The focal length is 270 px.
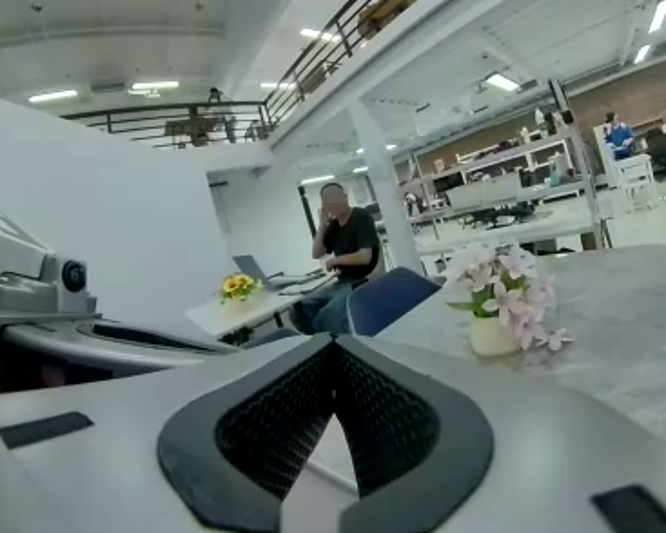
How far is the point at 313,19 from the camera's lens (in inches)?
153.81

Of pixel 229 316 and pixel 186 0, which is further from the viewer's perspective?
pixel 186 0

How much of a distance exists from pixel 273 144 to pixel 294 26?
100.39 inches

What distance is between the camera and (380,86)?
262.9 cm

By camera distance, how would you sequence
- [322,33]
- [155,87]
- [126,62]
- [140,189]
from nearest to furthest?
1. [140,189]
2. [322,33]
3. [126,62]
4. [155,87]

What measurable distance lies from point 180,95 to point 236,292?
7106 millimetres

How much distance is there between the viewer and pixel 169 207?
8.071 feet

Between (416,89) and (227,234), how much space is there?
4.106 metres

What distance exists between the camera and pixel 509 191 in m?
2.129

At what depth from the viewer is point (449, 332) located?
24.19 inches

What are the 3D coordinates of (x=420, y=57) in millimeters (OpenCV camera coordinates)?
(881, -2012, 2101)

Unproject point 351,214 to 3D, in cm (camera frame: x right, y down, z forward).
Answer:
(12.8, -35.9, 189.4)

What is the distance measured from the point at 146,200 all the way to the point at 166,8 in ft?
14.595

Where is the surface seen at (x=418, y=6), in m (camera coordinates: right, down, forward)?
(0.807, -2.319, 1.716)

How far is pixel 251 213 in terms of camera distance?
17.174ft

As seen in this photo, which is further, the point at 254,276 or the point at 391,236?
the point at 391,236

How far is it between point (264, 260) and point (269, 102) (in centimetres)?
313.1

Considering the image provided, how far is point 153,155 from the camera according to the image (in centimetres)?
234.6

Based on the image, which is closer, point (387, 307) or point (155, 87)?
point (387, 307)

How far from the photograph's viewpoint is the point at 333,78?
2.840m

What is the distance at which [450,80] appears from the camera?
334.3 centimetres

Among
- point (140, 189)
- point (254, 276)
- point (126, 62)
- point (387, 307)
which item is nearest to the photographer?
point (387, 307)

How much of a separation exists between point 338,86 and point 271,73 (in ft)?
12.822
